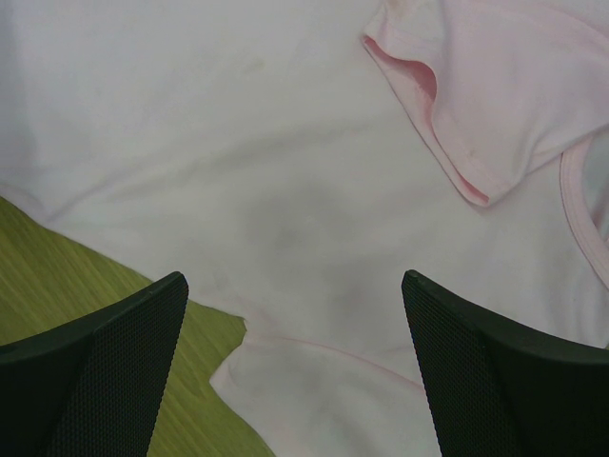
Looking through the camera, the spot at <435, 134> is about 10 in away.
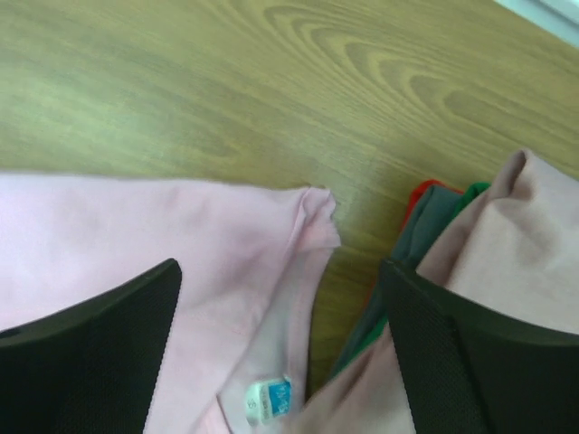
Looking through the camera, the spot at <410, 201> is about 8 in away.
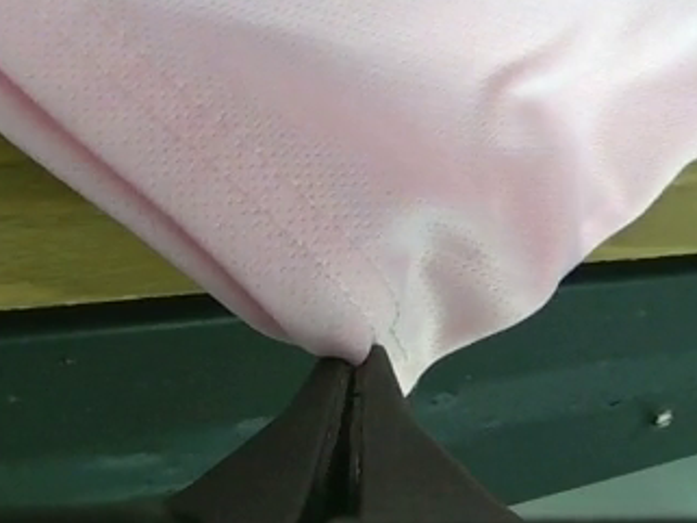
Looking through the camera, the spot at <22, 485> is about 8 in away.
